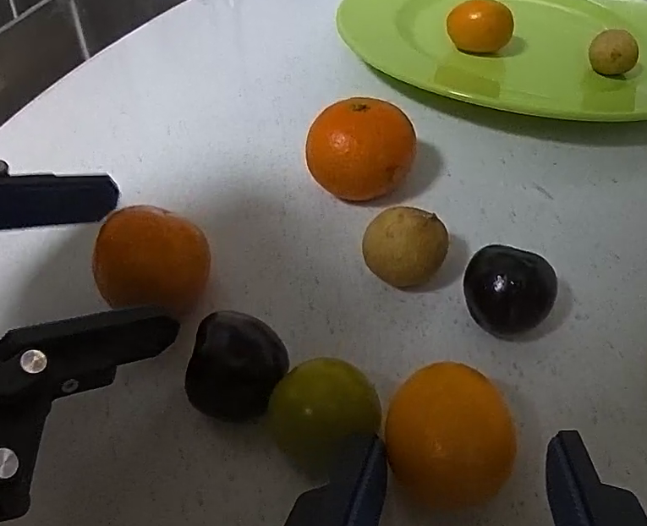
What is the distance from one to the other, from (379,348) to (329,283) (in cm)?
3.0

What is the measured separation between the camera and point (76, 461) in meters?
0.145

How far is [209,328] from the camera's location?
0.140m

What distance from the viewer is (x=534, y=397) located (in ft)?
0.450

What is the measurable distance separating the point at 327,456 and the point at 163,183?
14.7cm

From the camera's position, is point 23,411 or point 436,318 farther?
point 436,318

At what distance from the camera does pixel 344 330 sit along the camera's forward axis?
0.530 ft

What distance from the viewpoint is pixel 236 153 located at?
22.8cm

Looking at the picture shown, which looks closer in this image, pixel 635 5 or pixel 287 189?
pixel 287 189

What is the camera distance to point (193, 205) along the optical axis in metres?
0.209

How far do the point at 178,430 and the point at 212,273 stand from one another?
0.058 meters

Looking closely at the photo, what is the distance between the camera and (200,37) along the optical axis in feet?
1.055

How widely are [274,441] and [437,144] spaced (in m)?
0.139

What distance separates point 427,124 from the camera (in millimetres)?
225

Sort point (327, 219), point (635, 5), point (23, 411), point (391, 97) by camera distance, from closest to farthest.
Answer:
point (23, 411) < point (327, 219) < point (391, 97) < point (635, 5)

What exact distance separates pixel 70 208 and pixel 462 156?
153 mm

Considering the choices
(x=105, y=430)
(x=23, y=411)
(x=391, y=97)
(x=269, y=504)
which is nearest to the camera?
(x=23, y=411)

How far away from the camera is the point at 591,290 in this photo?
6.21 inches

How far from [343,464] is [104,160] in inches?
8.08

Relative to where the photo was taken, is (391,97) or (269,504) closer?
(269,504)

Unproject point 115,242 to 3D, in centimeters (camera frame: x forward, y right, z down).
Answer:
(15.1, -6.4, -0.7)

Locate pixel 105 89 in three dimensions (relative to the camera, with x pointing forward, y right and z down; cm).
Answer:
(29.6, -14.2, -10.7)

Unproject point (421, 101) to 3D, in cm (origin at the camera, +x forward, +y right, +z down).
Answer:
(23.7, 4.4, -7.7)
